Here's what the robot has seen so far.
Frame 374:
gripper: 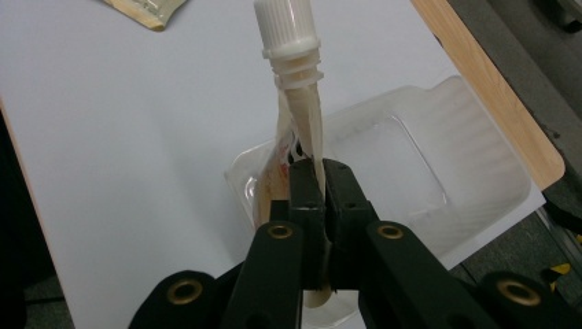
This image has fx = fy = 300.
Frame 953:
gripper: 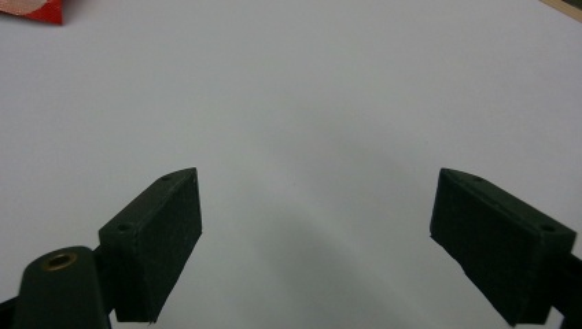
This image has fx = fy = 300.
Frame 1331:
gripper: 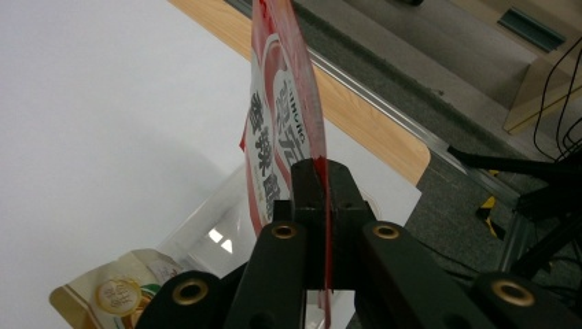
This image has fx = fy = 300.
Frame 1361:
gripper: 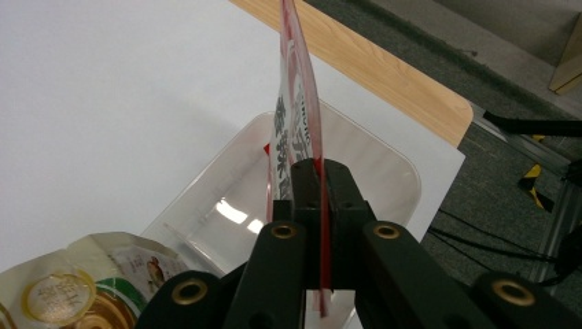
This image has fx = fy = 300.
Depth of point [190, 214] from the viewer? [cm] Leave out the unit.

26.1

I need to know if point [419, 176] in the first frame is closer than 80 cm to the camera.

Yep

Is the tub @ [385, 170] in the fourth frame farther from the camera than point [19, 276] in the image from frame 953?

Yep

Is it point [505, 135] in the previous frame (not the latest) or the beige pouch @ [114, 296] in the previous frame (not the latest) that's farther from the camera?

point [505, 135] in the previous frame (not the latest)

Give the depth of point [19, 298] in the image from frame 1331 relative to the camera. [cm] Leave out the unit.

27.0

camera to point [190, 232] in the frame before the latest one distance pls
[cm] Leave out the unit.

31.3

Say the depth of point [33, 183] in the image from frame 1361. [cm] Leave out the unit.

27.3

